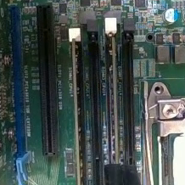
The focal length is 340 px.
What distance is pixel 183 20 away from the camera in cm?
20.2

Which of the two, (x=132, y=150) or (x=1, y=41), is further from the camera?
(x=132, y=150)

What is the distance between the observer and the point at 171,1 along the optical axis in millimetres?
201

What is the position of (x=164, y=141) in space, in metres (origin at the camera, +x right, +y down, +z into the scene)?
(0.044, 0.030, 0.205)

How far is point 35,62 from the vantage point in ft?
0.674

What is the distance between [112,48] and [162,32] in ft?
0.110

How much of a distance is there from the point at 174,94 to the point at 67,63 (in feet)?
0.225

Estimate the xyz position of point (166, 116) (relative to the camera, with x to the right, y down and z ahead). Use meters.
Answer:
(0.045, 0.014, 0.204)

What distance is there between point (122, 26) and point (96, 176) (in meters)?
0.093

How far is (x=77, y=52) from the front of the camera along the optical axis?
0.630 feet

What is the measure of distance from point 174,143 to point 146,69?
4.8 cm

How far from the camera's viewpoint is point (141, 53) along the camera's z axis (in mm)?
204

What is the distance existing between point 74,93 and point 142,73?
4.6 centimetres

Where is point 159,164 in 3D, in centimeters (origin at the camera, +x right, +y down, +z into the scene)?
(4.1, 4.4, 20.8)

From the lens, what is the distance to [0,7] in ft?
0.571

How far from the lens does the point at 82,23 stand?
0.201 m

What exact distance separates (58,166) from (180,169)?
0.245ft

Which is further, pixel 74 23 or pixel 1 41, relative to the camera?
pixel 74 23

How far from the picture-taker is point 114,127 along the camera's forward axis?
0.205 m

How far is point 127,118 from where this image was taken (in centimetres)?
20.6
